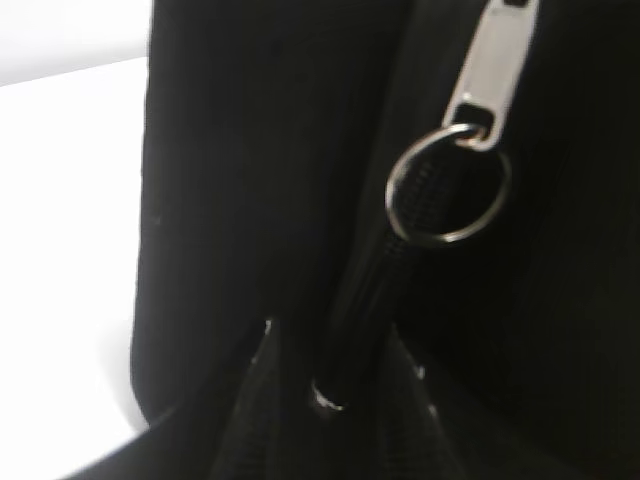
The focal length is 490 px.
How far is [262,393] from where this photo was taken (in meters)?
0.09

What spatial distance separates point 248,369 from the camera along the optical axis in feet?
0.30

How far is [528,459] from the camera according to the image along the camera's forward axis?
0.216ft

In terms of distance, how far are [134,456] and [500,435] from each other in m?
0.05

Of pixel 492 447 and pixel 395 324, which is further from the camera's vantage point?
pixel 395 324

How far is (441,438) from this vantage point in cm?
7.1

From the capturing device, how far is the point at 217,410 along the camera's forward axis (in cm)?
7.8

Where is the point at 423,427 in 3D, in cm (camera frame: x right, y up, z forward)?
(1.6, -3.2, 7.8)

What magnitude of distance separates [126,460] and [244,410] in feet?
0.07

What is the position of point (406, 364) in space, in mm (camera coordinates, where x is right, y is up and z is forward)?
(16, -26, 94)

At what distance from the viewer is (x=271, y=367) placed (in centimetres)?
10.1

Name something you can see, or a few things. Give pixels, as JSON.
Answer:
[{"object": "zipper", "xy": [470, 145]}]

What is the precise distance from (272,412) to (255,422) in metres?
0.02

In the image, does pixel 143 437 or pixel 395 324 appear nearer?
pixel 143 437

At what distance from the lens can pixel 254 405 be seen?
87mm

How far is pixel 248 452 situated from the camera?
0.267ft
